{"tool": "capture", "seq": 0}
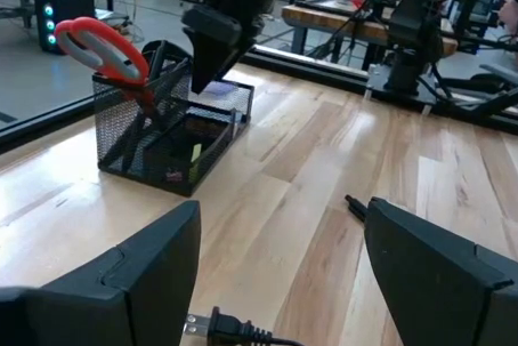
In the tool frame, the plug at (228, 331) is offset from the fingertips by 1.0 in to the left, 4.7 in down and 2.9 in forward.
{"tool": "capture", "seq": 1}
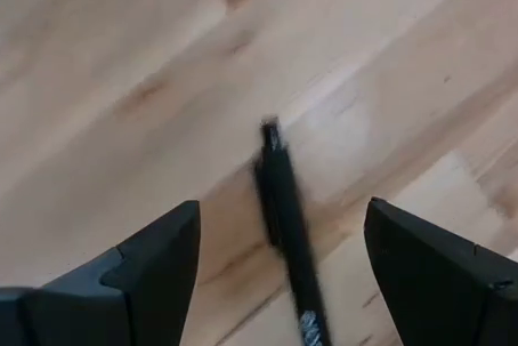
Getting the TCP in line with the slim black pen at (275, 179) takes 0.1 in to the left and 0.2 in up.
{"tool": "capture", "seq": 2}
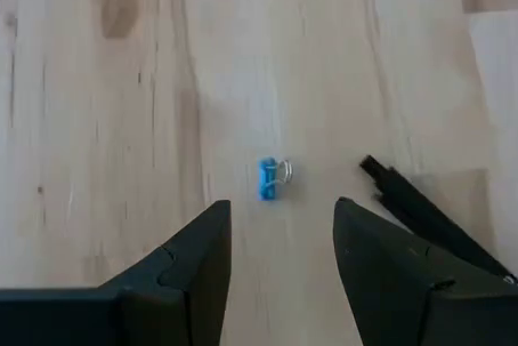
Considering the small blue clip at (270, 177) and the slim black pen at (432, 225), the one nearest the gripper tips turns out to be the small blue clip.
